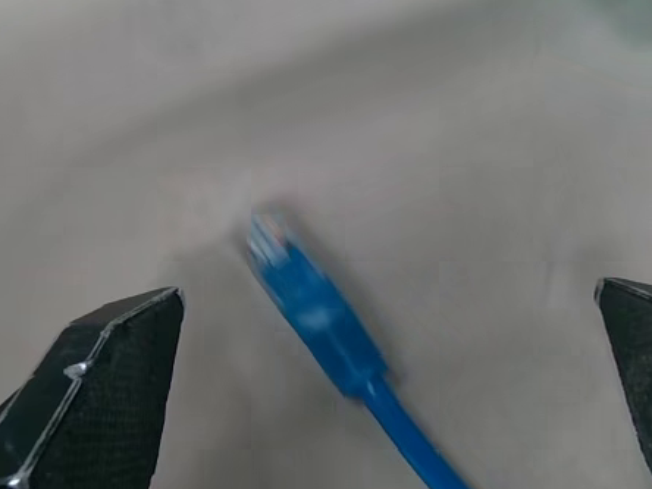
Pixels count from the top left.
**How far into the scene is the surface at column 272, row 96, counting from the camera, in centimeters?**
Approximately 13.9 cm

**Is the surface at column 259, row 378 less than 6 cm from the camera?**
No

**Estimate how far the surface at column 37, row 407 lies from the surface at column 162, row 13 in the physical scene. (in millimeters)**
Approximately 124 mm

